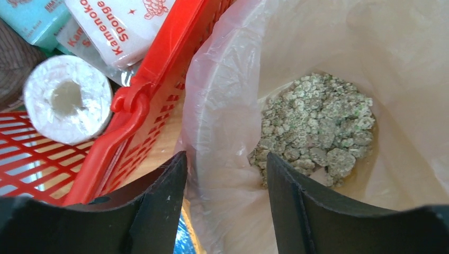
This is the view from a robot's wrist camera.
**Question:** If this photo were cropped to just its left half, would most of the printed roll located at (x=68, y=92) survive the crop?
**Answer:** yes

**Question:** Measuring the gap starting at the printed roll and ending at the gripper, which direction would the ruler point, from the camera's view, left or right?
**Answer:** right

